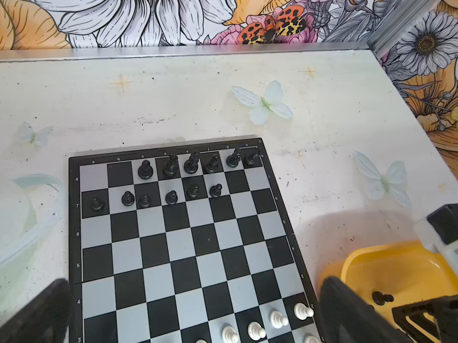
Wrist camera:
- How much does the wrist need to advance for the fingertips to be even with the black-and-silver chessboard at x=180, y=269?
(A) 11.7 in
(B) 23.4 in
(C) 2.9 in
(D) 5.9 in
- (D) 5.9 in
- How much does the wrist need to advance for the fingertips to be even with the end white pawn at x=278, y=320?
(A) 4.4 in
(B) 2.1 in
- (A) 4.4 in
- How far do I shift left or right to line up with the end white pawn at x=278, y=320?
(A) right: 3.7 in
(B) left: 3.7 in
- (A) right: 3.7 in
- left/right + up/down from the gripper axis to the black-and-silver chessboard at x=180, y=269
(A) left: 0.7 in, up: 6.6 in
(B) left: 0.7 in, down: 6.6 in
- (B) left: 0.7 in, down: 6.6 in
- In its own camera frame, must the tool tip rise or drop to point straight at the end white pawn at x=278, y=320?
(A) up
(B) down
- (B) down
